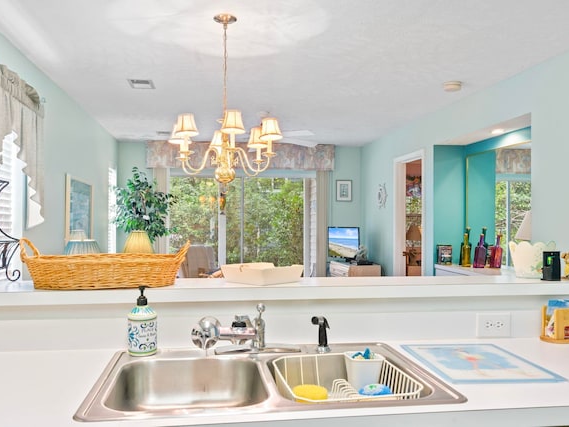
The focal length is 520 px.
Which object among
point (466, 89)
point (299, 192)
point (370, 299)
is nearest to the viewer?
point (370, 299)

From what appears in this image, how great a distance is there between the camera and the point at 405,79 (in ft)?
13.8

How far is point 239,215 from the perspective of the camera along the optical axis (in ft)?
26.2

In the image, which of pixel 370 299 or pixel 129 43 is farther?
pixel 129 43

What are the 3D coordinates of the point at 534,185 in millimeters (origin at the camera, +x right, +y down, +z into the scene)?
(1848, -207, 3886)

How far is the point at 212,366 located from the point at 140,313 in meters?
0.27

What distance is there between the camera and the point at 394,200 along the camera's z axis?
21.4 feet

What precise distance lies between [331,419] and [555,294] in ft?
3.88

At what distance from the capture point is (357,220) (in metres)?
7.99

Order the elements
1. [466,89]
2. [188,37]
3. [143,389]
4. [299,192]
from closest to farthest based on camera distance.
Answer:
[143,389]
[188,37]
[466,89]
[299,192]

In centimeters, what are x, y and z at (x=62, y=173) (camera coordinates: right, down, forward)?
(-192, -35, 447)

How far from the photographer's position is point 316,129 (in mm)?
6464

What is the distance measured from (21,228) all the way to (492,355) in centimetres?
323

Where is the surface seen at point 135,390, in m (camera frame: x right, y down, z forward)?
(-0.43, 0.51, 1.50)

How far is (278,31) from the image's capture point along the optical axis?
3.13 m

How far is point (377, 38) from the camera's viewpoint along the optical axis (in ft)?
10.7

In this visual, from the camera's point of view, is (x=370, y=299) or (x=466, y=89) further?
(x=466, y=89)

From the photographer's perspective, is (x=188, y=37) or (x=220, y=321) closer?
(x=220, y=321)

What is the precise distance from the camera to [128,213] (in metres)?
6.69

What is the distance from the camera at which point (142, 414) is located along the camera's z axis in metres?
1.14

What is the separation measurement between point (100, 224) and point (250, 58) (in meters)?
3.46

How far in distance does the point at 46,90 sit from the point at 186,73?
3.72ft

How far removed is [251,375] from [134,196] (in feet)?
17.9
